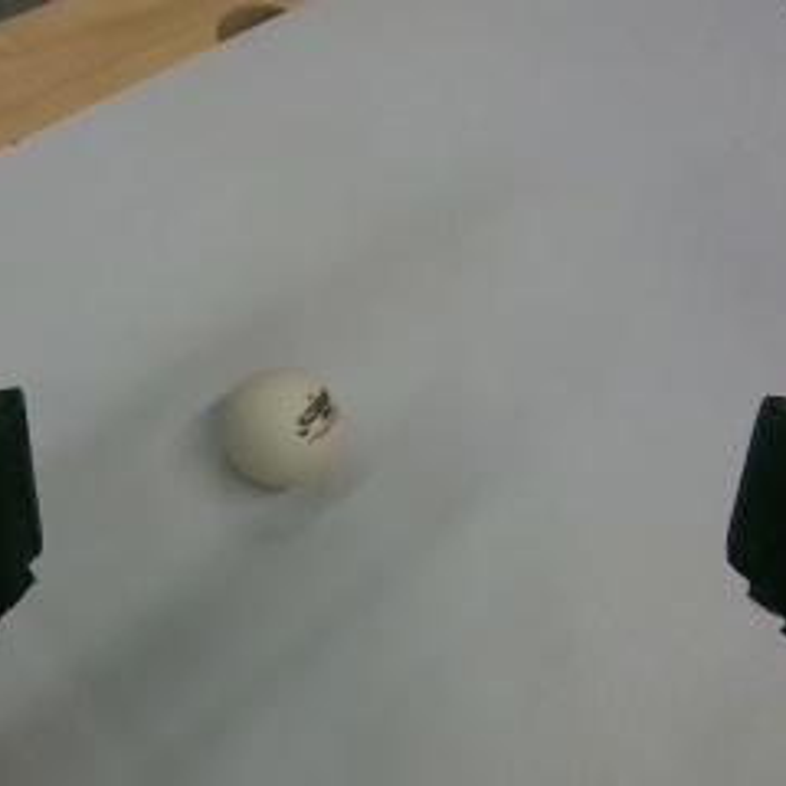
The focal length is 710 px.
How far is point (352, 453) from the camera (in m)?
0.257
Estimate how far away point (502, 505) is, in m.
0.254
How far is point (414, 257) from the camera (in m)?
0.299
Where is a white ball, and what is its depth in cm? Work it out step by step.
Location: (280, 420)
Edge pixels: (224, 429), (342, 429)
Size in the image = 342 - 224 = 118 px
True size ~ 3.8 cm
Distance = focal length * true size / size in the image = 710 * 3.8 / 118 = 22.9 cm
